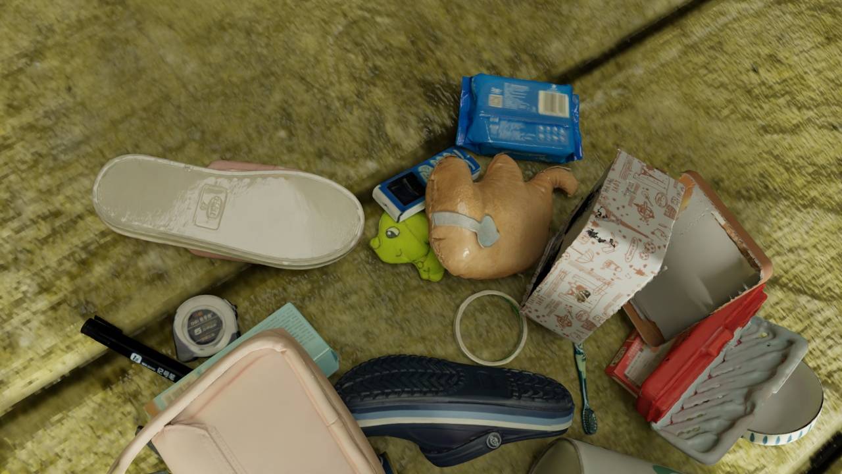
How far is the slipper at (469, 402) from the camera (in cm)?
62.8
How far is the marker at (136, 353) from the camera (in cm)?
61.4
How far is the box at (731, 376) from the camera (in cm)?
66.0
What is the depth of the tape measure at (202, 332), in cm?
62.3
